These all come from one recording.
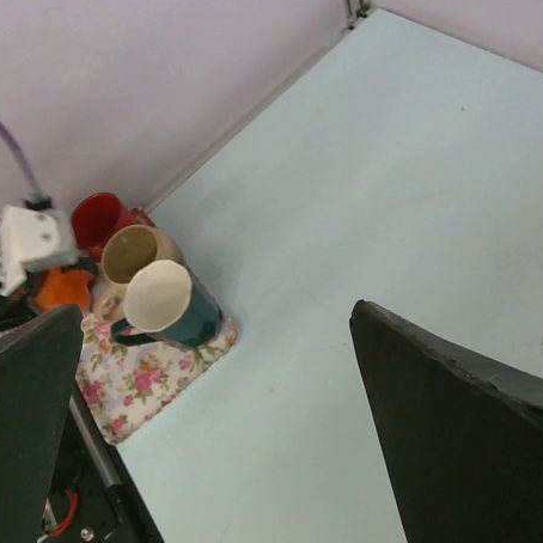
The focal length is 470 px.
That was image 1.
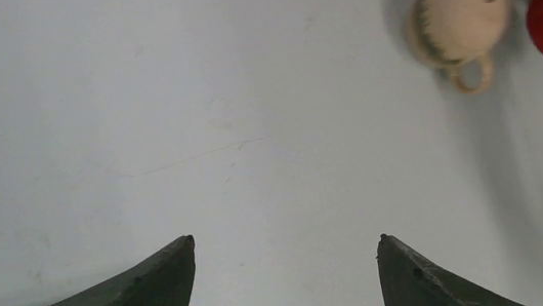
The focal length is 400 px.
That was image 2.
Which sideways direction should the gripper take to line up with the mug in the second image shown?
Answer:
right
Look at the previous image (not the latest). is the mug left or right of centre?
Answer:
left
